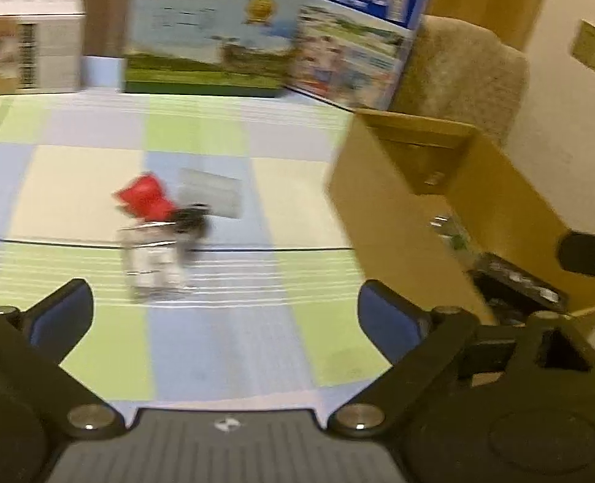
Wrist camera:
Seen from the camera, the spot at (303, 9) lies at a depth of 71.2 centimetres.
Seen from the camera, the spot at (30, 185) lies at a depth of 46.2 centimetres.
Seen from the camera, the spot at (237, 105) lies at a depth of 72.2 centimetres.
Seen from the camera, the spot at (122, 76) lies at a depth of 63.3 centimetres.
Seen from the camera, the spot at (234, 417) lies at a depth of 6.5 centimetres.
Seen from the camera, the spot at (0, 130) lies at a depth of 50.5 centimetres.
